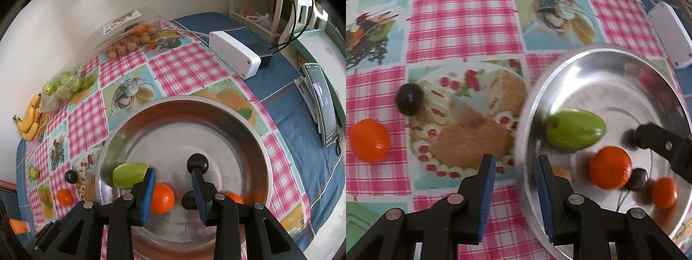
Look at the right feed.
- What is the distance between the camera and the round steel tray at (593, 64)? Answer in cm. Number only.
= 20.0
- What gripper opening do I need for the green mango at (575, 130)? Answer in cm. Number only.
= 3.5
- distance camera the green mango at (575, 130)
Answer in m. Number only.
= 0.160
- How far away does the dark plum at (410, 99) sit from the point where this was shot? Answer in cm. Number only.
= 15.1
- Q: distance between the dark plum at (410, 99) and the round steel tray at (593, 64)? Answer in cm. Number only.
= 17.8
